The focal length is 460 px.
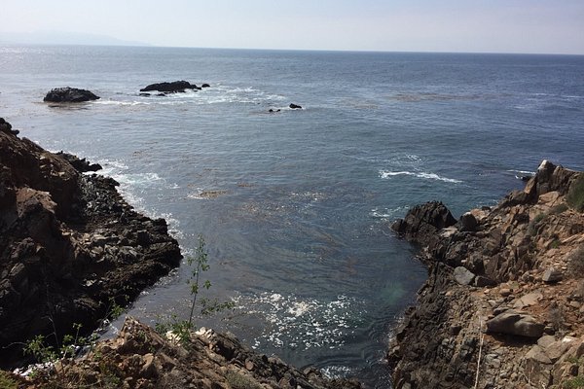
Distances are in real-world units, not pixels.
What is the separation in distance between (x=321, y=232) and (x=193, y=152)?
93.3 feet

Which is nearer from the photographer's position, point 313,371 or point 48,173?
point 313,371

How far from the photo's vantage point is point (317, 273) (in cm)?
3197

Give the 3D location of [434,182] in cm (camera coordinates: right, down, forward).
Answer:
(1512, -129, 4841)

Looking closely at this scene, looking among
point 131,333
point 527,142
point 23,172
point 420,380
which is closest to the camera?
point 131,333

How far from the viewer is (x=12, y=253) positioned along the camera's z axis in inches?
1013

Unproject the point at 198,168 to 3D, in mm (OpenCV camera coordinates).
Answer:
(-10966, -3011, 53281)

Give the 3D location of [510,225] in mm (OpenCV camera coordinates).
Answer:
(13152, 1845, 27469)

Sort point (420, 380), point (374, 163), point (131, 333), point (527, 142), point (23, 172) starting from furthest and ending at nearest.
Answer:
point (527, 142), point (374, 163), point (23, 172), point (420, 380), point (131, 333)

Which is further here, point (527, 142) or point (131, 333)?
point (527, 142)

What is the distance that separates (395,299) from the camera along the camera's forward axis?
29.4 meters

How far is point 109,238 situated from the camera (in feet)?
109

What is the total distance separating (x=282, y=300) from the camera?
95.0 ft

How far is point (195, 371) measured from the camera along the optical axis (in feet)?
43.4

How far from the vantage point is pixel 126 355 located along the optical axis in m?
12.3

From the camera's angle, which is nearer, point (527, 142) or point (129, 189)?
point (129, 189)

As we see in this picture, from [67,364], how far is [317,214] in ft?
101

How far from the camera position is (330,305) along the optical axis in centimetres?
2844

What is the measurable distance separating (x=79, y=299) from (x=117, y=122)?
55496 mm

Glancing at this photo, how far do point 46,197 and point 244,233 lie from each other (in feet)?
48.1

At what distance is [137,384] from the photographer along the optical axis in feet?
37.4

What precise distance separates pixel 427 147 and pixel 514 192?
1296 inches

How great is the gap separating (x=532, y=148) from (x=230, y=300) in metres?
52.0
